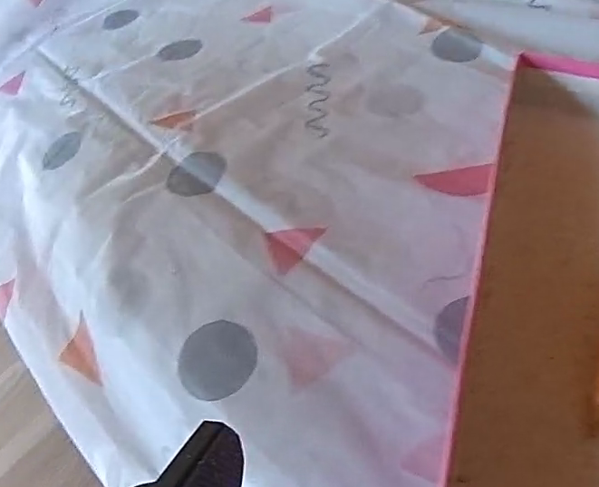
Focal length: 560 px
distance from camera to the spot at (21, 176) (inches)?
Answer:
Estimated at 12.1 inches.
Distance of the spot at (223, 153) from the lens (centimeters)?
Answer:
About 27.6 centimeters.
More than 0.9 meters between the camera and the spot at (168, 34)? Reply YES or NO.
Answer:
NO
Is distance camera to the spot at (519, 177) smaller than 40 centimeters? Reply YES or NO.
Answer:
YES
